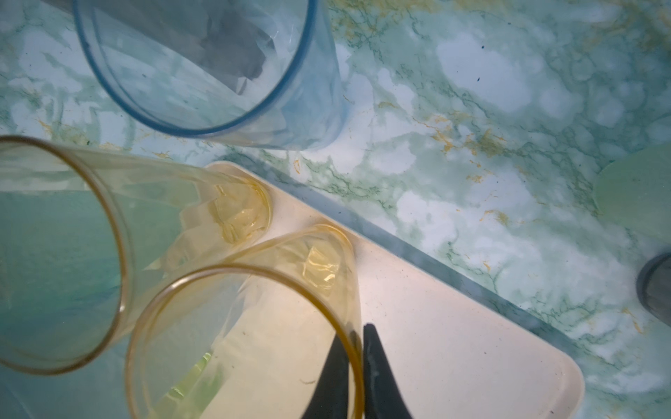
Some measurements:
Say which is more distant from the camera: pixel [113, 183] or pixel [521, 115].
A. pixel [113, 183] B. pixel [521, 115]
B
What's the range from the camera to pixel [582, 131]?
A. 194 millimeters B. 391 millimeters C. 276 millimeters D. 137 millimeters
A
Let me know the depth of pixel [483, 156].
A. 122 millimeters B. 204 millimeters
B
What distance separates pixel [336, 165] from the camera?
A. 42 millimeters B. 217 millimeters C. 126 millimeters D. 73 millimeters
B
